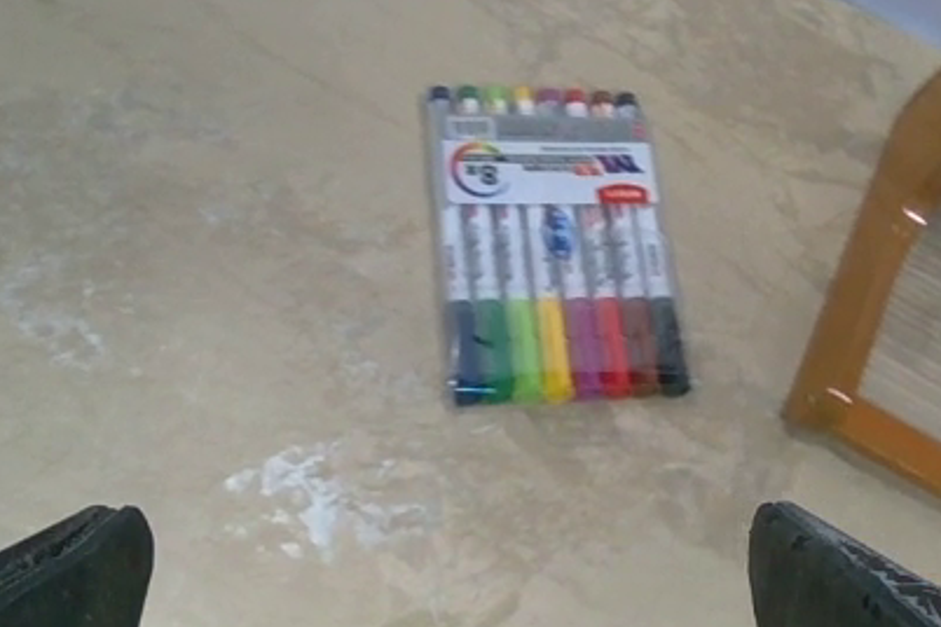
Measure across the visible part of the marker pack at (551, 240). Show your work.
Actual span ≈ 9.7 cm
Endpoints: (440, 251), (662, 231)
Span in the image = √((662 − 440)² + (251 − 231)²) = 223 px
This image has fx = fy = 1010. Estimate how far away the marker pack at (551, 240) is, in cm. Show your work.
Depth = focal length × actual span / span in the image = 1010 × 9.7 / 223 = 43.9 cm
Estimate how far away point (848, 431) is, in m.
0.409
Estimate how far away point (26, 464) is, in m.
0.361
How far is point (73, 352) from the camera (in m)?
0.376
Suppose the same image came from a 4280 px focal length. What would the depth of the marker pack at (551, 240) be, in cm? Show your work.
Depth = focal length × actual span / span in the image = 4280 × 9.7 / 223 = 186.2 cm
